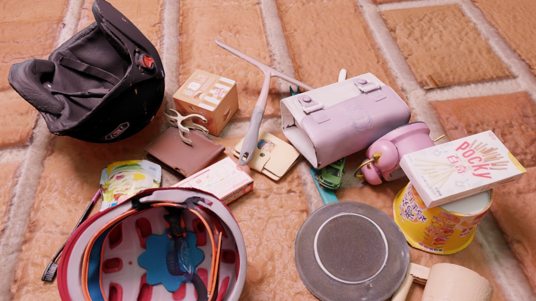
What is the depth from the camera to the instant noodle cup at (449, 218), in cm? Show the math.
Opposite edges: (392, 206), (490, 206)
True size across the view ≈ 15.7 cm
Size in the image = 490 - 392 = 98 px
Focal length ≈ 380 px
Depth = focal length · true size / size in the image = 380 · 15.7 / 98 = 60.9 cm
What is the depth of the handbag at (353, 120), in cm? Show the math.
Opposite edges: (288, 140), (395, 92)
True size across the view ≈ 21.6 cm
Size in the image = √((395 - 288)² + (140 - 92)²) = 117 px
Depth = focal length · true size / size in the image = 380 · 21.6 / 117 = 70.2 cm
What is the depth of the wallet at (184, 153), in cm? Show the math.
Opposite edges: (144, 150), (224, 147)
True size across the view ≈ 15.5 cm
Size in the image = √((224 - 144)² + (150 - 147)²) = 80 px
Depth = focal length · true size / size in the image = 380 · 15.5 / 80 = 73.6 cm
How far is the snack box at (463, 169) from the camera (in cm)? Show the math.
Opposite edges: (412, 185), (511, 153)
True size across the view ≈ 15.6 cm
Size in the image = √((511 - 412)² + (185 - 153)²) = 104 px
Depth = focal length · true size / size in the image = 380 · 15.6 / 104 = 57.0 cm
